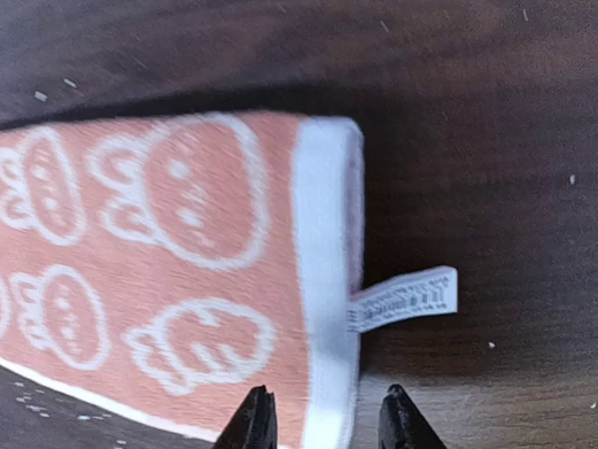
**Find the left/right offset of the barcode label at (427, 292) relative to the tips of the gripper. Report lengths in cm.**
3.0 cm right.

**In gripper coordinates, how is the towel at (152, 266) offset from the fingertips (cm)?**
5.8 cm left, 1.6 cm up, 3.9 cm forward.

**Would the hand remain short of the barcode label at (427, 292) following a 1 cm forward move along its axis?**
Yep.

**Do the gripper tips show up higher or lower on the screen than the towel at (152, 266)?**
Lower.

